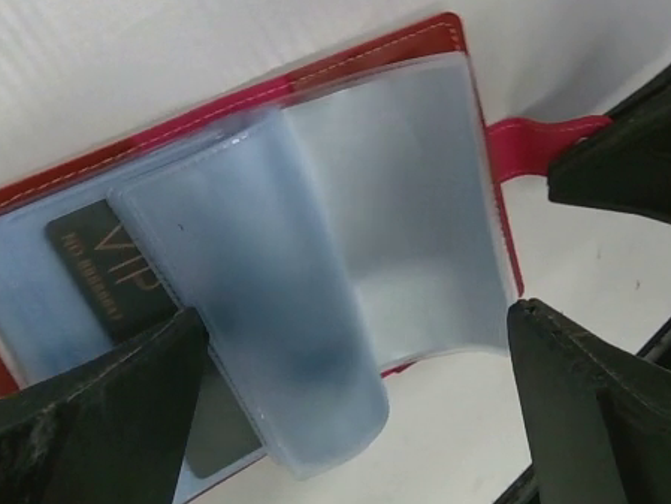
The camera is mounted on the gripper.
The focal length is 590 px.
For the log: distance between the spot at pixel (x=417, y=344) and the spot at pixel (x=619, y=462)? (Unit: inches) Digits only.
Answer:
4.5
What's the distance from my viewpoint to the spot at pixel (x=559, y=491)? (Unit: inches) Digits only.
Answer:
4.3
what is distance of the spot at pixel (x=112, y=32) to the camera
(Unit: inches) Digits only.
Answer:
5.5
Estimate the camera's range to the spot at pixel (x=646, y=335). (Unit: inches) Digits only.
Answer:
10.7
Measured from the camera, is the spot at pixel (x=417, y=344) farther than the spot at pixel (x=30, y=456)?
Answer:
yep
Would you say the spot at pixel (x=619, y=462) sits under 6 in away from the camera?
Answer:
yep
